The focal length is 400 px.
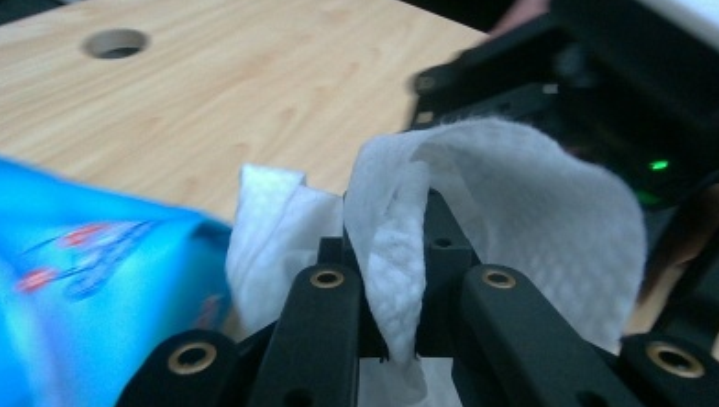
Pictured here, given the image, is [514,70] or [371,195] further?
[514,70]

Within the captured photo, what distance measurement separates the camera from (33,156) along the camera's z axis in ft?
0.775

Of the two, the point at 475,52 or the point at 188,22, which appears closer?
the point at 475,52

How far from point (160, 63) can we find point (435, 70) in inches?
10.30

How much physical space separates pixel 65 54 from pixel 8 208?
0.245 metres

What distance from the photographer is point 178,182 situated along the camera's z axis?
0.235 m

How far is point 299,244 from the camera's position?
0.108 meters

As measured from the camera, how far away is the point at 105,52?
325mm

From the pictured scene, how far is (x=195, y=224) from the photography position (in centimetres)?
14.0

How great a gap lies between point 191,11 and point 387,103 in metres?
0.217

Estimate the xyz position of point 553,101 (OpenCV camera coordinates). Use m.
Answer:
(0.057, -0.030, 0.119)

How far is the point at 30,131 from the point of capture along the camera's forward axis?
9.82 inches

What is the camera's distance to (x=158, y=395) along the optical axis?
50 millimetres

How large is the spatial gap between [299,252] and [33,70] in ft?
1.023

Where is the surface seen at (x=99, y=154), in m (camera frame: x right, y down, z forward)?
(-0.161, -0.030, 0.243)

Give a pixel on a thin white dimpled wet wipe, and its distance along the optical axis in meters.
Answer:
(475, 211), 0.097 meters

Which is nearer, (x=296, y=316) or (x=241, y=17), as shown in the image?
(x=296, y=316)

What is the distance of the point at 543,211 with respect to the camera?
0.088 m
